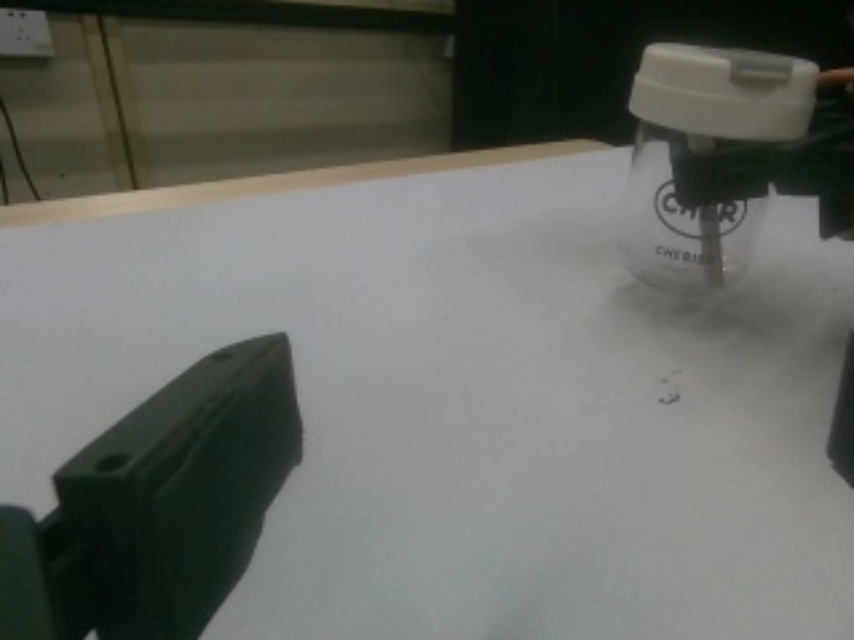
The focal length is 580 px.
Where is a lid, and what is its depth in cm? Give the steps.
Pixel: (713, 92)
Edge pixels: (635, 81), (813, 103)
Apparent size = √((813 - 635)² + (103 - 81)²) = 179 px
True size ≈ 7.8 cm
Distance = focal length × true size / apparent size = 580 × 7.8 / 179 = 25.3 cm
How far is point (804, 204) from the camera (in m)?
0.546
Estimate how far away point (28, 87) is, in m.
1.126
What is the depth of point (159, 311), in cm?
27.3
